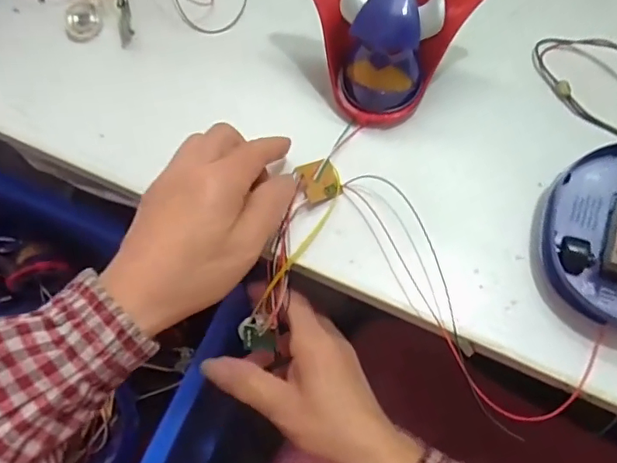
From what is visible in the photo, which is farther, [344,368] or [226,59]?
[226,59]

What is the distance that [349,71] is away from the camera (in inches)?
13.45

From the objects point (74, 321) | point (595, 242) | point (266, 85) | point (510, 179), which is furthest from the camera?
point (266, 85)

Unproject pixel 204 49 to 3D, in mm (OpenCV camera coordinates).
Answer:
(-77, -134, 391)

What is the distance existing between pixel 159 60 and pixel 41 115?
90 mm

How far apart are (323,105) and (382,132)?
0.04 m

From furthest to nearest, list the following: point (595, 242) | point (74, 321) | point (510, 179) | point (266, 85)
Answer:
point (266, 85) → point (510, 179) → point (595, 242) → point (74, 321)

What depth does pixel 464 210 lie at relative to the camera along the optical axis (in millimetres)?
336

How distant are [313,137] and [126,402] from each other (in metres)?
0.30

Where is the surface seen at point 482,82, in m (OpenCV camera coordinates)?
(0.120, -0.103, 0.365)

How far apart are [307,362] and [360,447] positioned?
5.7 centimetres

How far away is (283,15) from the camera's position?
38.7cm

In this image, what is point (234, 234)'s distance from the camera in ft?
0.88

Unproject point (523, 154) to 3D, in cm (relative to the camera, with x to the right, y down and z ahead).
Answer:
(14.1, -5.1, 34.7)

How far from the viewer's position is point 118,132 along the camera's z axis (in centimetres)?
36.8

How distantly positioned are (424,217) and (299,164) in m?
0.09

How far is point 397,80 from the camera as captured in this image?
33.4 centimetres

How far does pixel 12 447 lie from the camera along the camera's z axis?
221 mm

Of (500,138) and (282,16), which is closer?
(500,138)

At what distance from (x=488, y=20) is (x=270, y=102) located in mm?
165

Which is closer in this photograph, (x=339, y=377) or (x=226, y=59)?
(x=339, y=377)

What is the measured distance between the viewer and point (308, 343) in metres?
0.33

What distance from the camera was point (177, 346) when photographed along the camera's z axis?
52.0 centimetres
